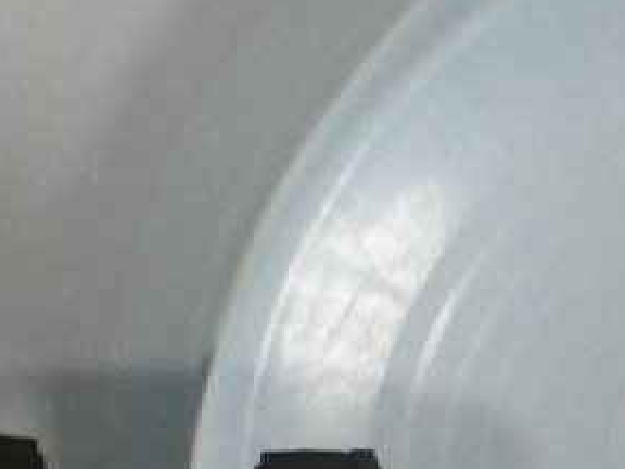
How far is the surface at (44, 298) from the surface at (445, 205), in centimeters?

It's about 5.9 cm.

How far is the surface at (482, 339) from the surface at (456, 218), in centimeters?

It's about 2.0 cm.

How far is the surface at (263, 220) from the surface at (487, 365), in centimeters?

It's about 4.4 cm.

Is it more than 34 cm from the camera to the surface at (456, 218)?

nope

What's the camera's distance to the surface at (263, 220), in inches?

Roughly 5.7 in from the viewpoint.

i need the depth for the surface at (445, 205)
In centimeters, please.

Close to 15.7 cm.

